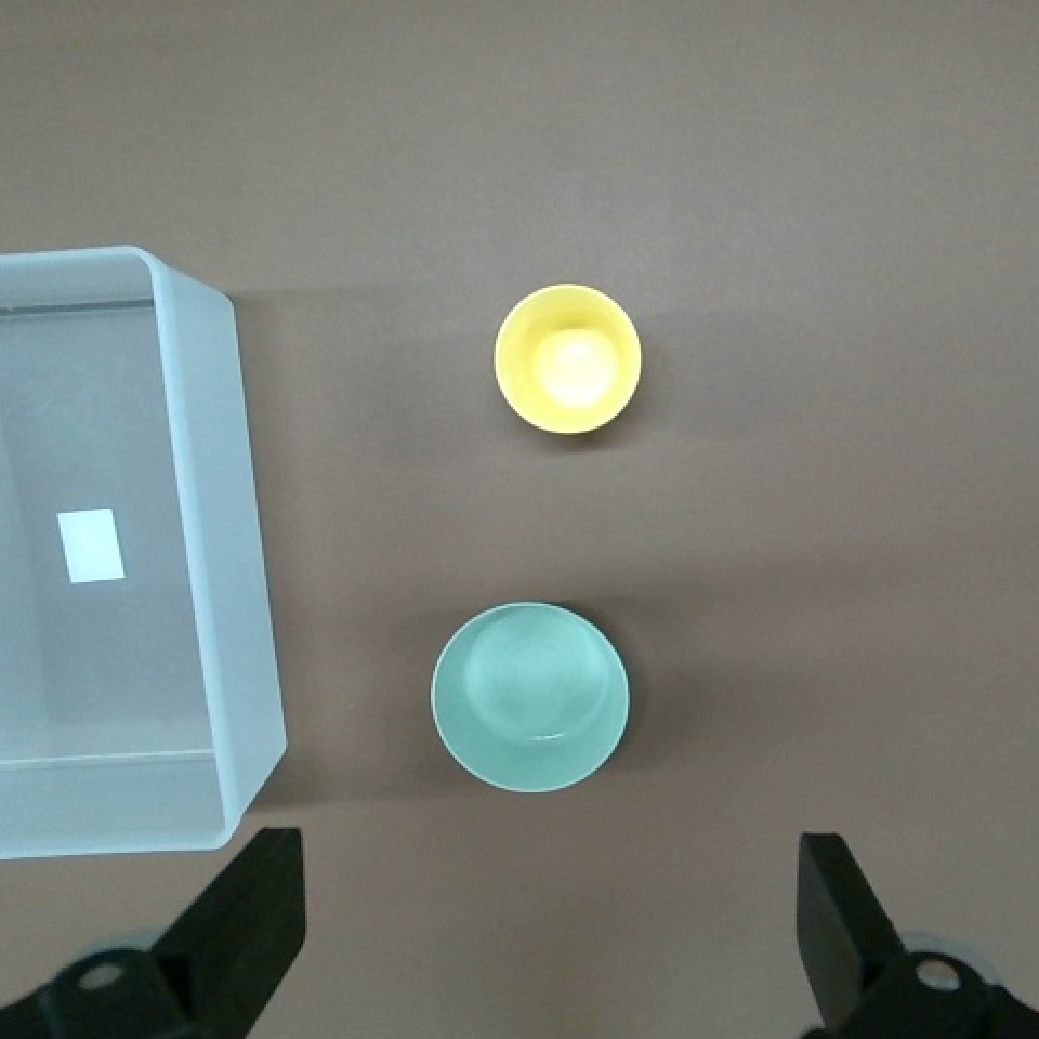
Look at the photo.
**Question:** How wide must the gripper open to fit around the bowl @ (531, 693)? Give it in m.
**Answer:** 0.125 meters

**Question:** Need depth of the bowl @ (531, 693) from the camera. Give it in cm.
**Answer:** 55.6 centimeters

